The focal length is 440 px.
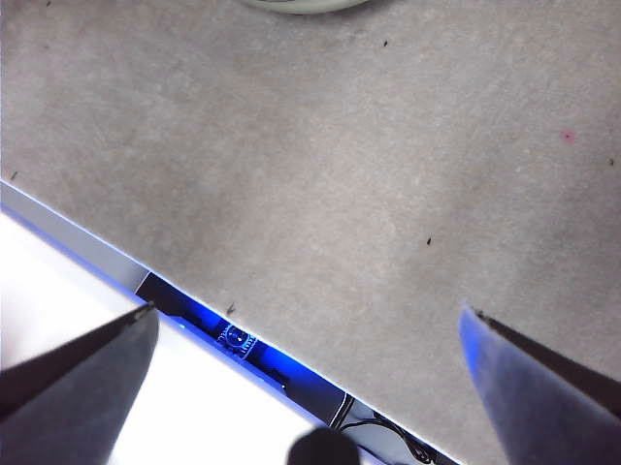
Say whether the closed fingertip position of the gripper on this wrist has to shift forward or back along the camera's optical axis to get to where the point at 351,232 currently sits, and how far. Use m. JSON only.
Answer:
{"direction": "forward", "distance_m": 0.206}

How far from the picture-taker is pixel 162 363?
1.108 feet

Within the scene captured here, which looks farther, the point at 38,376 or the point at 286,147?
the point at 286,147

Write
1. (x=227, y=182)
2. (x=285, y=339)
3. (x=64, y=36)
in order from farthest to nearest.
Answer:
(x=64, y=36), (x=227, y=182), (x=285, y=339)

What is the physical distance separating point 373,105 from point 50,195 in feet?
0.905

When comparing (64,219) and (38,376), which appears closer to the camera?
(38,376)

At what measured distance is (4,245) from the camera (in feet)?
1.203

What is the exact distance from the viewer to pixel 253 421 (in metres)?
0.325

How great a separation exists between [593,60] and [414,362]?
0.270 meters

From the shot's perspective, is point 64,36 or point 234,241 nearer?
point 234,241

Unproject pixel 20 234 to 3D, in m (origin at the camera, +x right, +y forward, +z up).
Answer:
(-0.248, 0.367, -0.003)

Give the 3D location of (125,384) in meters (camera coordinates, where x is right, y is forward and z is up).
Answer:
(-0.047, 0.108, -0.038)

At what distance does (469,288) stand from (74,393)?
0.943 ft

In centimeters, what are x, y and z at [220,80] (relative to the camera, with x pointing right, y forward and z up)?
(-8.1, 36.6, 12.6)

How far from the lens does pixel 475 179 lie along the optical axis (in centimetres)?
33.6

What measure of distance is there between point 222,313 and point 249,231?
0.067m

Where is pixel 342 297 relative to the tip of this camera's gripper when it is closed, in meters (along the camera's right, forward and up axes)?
(0.018, 0.200, -0.025)

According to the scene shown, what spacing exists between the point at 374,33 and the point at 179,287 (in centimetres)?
25.8

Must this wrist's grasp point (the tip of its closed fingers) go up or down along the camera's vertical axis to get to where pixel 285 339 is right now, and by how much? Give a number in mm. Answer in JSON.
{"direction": "down", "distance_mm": 57}

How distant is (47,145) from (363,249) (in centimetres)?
28.0

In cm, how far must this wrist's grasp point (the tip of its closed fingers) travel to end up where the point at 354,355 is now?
20.7

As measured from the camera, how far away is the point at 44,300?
35.6 centimetres

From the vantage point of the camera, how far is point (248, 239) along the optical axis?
0.347 m

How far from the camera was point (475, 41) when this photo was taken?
0.350 m

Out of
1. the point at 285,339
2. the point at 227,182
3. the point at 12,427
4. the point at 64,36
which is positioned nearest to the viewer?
the point at 12,427

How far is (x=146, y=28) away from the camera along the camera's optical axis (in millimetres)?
378

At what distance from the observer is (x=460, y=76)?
1.139ft
